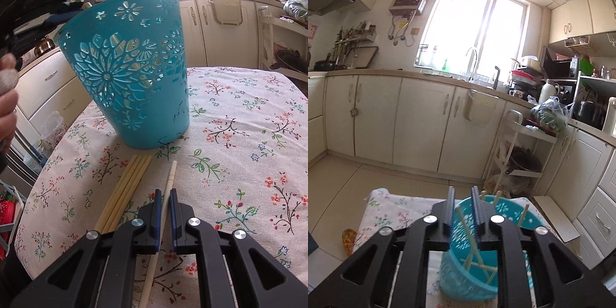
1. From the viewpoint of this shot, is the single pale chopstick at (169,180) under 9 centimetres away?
No.
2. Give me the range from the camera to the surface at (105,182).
16.0 centimetres.
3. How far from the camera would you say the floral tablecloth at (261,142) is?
13.2 centimetres.
